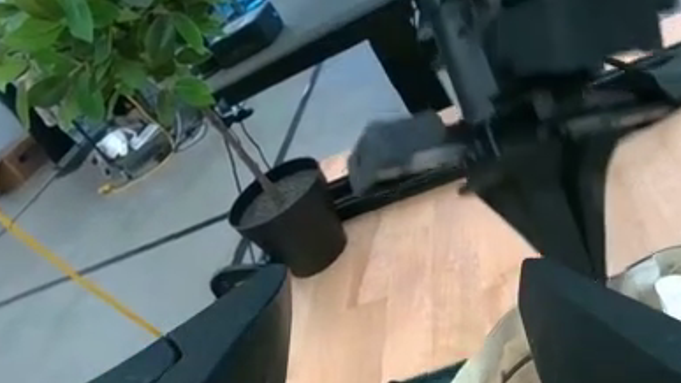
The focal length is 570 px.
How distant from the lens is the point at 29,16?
42.4 centimetres

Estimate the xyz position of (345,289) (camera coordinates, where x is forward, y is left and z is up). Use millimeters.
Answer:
(604, -6, -103)

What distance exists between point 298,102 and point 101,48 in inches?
130.37

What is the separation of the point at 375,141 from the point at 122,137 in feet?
15.835

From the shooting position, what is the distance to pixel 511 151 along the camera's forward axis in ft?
0.842

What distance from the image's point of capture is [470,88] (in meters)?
0.276

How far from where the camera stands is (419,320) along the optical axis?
1.674 ft

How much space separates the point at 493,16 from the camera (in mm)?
262

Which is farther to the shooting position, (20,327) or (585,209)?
(20,327)

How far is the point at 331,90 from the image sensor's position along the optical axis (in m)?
3.583

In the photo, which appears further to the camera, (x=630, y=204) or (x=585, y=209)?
(x=630, y=204)

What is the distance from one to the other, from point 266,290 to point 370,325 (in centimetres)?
46.3

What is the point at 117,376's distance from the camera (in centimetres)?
6.5

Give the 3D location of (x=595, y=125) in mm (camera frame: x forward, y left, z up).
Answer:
(269, -122, 32)

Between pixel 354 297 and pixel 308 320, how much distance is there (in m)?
0.054

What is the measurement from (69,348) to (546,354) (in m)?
3.073

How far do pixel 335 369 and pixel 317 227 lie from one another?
0.540 ft

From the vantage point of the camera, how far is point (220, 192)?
11.004 feet

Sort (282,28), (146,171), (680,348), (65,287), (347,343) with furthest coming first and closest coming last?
(146,171)
(65,287)
(282,28)
(347,343)
(680,348)

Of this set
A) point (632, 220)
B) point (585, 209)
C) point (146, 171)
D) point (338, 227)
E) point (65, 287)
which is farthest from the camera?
point (146, 171)

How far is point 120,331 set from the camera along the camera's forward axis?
264.7 cm

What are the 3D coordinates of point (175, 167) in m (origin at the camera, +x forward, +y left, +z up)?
(4.151, 1.200, 0.174)

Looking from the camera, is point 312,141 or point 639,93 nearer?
point 639,93
